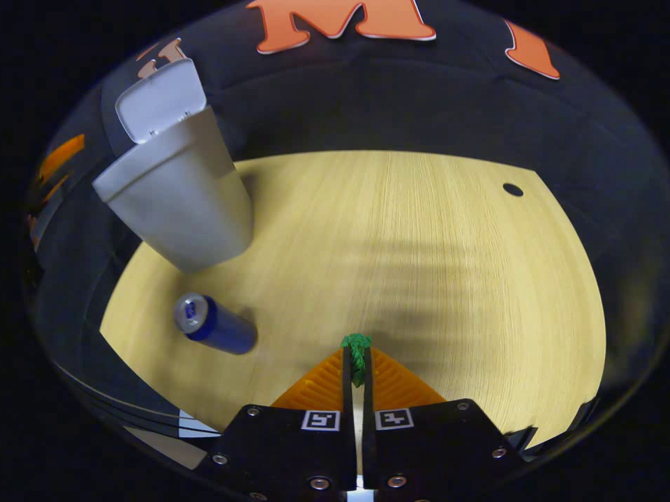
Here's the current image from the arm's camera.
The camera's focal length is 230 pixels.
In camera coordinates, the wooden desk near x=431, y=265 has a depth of 13.2 in.
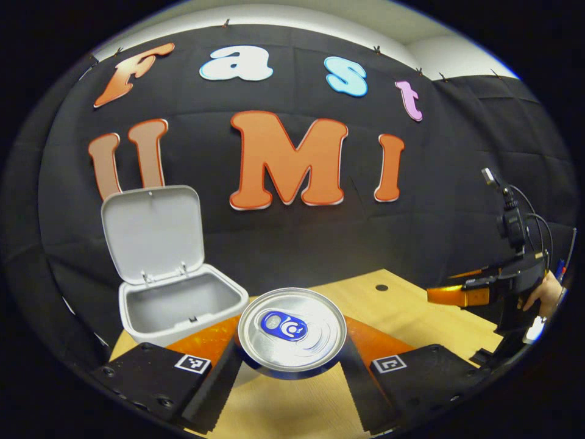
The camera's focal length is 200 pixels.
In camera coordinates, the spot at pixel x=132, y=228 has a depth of 10.8 in.
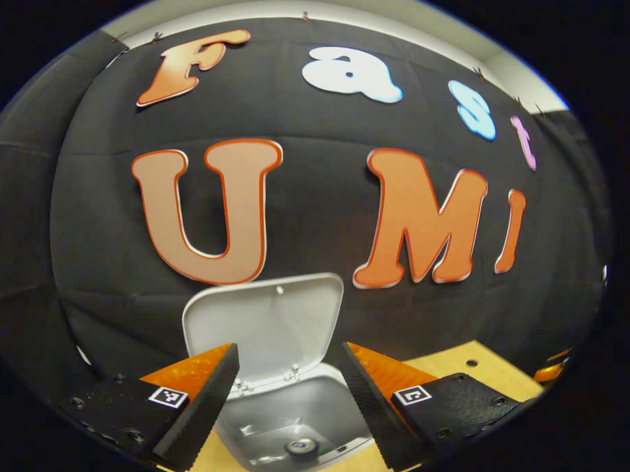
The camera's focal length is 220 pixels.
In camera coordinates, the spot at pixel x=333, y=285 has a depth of 11.0 in.
